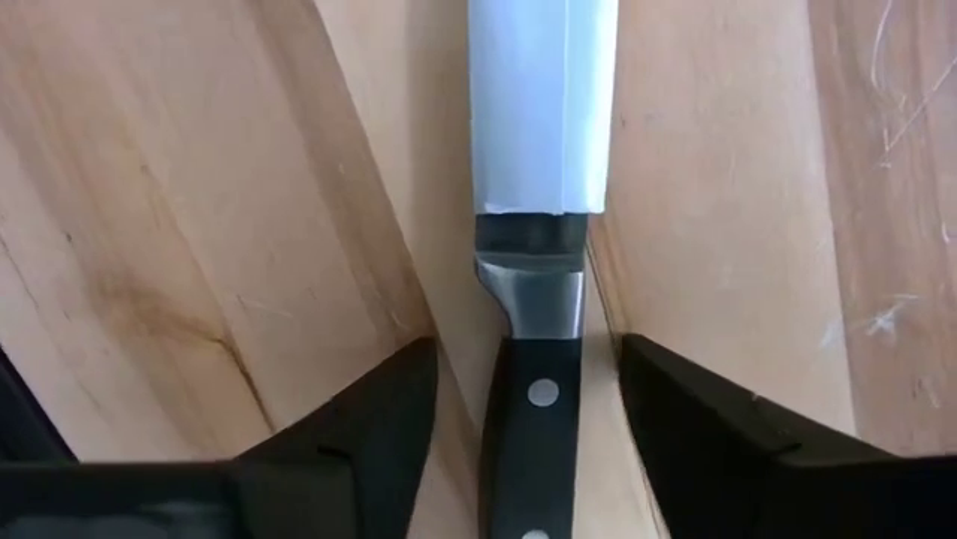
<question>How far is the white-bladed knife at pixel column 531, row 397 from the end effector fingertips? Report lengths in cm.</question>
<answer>2.4 centimetres</answer>
